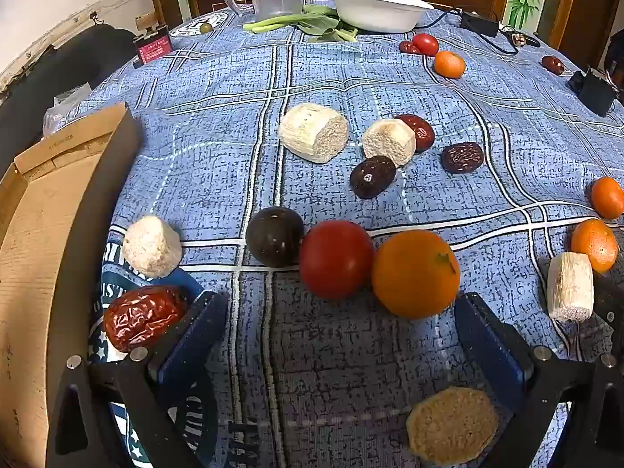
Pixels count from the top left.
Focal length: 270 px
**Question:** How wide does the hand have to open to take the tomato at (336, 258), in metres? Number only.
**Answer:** 0.028

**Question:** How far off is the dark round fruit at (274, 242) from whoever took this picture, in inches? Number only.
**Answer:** 4.4

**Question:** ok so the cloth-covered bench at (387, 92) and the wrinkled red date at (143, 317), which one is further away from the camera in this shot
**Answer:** cloth-covered bench

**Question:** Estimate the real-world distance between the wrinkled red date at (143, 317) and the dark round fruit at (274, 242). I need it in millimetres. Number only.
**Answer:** 67

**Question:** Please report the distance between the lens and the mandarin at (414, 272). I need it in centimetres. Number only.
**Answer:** 9.1

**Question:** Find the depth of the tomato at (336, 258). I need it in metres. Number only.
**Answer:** 0.098

